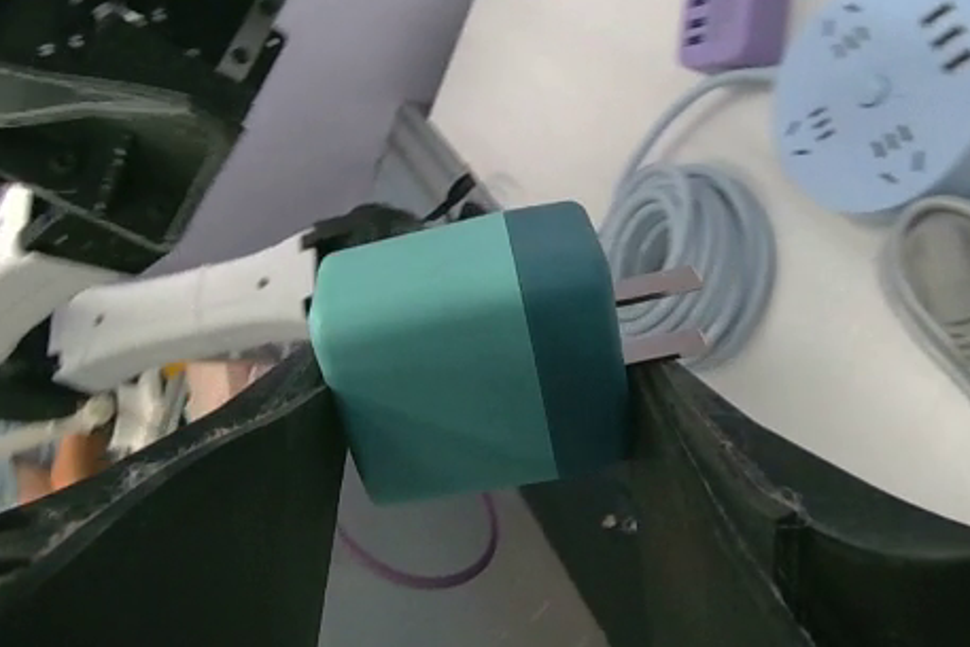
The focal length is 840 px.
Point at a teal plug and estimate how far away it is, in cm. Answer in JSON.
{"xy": [463, 340], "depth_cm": 12.2}
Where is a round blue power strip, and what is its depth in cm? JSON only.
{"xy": [907, 81], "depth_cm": 34.3}
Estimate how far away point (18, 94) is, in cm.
21.4
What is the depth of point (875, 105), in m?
0.354
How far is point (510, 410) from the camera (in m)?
0.125
